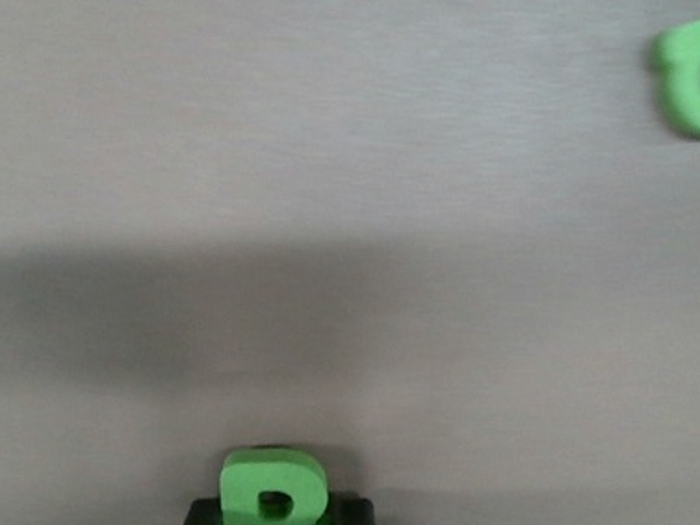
- Report the depth value at the spot at 272,121.
- Roughly 0.150 meters.
- What distance separates the spot at 561,358 from the camera?
- Roughly 0.157 meters.
- Determine whether the spot at 240,43 is positioned at a distance of less than 0.06 meters from the camera.
- No.
- Find the depth of the spot at 162,89.
- Roughly 0.148 meters.
- Estimate how far from the lens the spot at 440,312 is.
- Roughly 0.155 meters.
- How far does the spot at 240,388 sit from the spot at 272,121?
- Roughly 0.057 meters.
